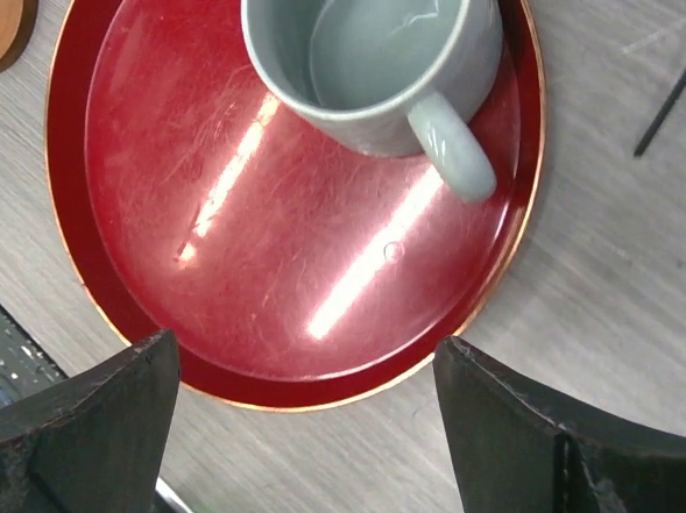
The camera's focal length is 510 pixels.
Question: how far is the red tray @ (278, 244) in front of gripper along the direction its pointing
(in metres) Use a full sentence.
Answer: Moving straight along its axis, the tool tip reaches the level of the red tray @ (278, 244) after 0.132 m.

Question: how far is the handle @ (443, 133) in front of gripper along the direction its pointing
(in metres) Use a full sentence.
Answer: Moving straight along its axis, the tool tip reaches the level of the handle @ (443, 133) after 0.081 m.

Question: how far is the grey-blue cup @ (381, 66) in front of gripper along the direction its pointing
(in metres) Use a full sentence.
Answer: Moving straight along its axis, the tool tip reaches the level of the grey-blue cup @ (381, 66) after 0.176 m.

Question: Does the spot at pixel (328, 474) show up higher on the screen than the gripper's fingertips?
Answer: No.

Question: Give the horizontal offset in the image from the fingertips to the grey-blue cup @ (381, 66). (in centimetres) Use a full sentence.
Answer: The lateral shift required before the jaws line up with the grey-blue cup @ (381, 66) is 3.8 cm to the right.

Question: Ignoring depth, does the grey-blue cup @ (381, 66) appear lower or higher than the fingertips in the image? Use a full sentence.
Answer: In the image, the grey-blue cup @ (381, 66) appears higher than the fingertips.

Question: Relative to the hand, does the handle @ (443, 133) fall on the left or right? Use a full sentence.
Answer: From the hand's current position, the handle @ (443, 133) is to the right.

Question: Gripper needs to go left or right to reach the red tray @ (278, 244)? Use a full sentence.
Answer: To grasp the red tray @ (278, 244), the jaws have to slide left.

